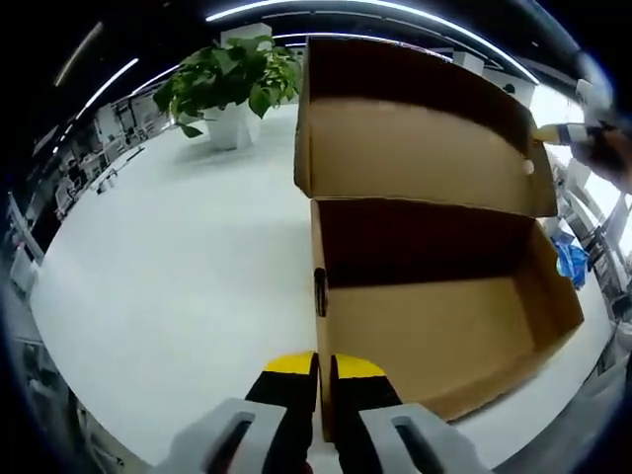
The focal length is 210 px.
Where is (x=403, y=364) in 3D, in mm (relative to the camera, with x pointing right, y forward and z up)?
(68, 155, -94)

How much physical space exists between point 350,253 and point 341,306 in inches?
1.99

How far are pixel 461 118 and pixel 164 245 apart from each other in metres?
0.421

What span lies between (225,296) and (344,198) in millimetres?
154

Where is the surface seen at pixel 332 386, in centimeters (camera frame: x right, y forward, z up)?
(0.3, 8.3, -6.0)

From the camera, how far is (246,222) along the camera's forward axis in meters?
0.265

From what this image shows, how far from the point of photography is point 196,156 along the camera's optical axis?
16.92 inches

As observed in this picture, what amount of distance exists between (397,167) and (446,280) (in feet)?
0.447

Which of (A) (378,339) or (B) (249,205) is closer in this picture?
(A) (378,339)

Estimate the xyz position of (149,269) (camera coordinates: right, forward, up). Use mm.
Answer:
(-247, 214, -16)

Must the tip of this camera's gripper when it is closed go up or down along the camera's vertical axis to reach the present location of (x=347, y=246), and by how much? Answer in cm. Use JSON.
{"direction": "up", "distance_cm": 6.0}

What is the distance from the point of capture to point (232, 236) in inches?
9.84

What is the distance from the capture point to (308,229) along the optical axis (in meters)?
0.258

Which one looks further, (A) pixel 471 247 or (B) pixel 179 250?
(B) pixel 179 250

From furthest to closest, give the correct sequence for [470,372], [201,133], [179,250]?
[201,133]
[179,250]
[470,372]

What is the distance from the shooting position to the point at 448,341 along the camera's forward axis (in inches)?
6.47

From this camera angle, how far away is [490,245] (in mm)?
188

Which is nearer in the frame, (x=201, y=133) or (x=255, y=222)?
(x=255, y=222)

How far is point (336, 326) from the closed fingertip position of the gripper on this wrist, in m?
0.057

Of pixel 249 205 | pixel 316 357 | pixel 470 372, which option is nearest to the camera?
pixel 316 357

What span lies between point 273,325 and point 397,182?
0.548ft

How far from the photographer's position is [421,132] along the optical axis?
0.154 meters

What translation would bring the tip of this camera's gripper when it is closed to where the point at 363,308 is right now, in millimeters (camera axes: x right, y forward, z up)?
(39, 66, 2)

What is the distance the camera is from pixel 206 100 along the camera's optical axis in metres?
0.278

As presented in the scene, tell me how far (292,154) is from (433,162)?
1.051ft

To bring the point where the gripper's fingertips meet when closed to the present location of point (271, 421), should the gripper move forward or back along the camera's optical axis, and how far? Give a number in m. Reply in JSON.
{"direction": "back", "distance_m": 0.075}

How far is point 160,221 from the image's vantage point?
0.273 m
